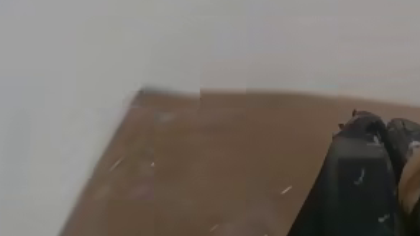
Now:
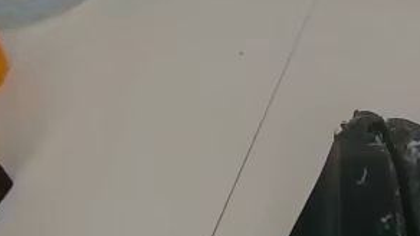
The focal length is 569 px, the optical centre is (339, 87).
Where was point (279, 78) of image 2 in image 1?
out of view
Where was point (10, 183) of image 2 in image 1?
out of view
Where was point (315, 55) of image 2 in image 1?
out of view
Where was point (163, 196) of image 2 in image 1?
out of view
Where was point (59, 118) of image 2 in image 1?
out of view
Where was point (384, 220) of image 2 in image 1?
on the gripper
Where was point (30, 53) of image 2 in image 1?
out of view
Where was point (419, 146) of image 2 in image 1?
on the gripper
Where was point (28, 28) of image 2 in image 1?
out of view
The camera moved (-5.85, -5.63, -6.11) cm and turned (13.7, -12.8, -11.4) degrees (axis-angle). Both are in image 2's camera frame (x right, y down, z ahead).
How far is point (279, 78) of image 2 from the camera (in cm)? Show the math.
In image 1: out of view, so can't triangulate
Depth ~ 48.0 cm
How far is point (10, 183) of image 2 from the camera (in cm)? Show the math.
In image 1: out of view, so can't triangulate
Depth ~ 41.6 cm
